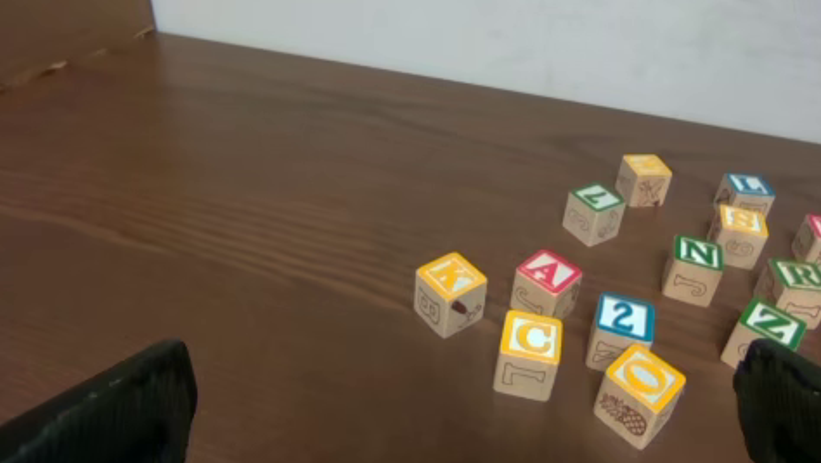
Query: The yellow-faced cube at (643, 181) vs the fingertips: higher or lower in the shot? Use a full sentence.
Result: The yellow-faced cube at (643, 181) is higher in the shot.
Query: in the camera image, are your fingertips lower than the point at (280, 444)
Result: No.
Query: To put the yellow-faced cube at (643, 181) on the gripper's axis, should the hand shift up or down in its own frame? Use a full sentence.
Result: In the end effector's frame, pointing straight at the yellow-faced cube at (643, 181) requires the gripper to move down.
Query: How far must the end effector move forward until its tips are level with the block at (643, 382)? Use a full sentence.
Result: The gripper's remaining advance to be level with the block at (643, 382) is 124 mm.
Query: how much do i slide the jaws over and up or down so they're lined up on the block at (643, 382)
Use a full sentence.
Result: Along its own axes, the gripper should go toward the block at (643, 382) by 86 mm to the right and 133 mm down.
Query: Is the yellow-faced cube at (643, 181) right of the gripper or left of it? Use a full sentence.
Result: In this image, the yellow-faced cube at (643, 181) sits on the gripper's right.
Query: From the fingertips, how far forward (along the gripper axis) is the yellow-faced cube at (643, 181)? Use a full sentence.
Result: The forward offset of the yellow-faced cube at (643, 181) from the gripper's fingertips along the gripper's axis is 316 mm.
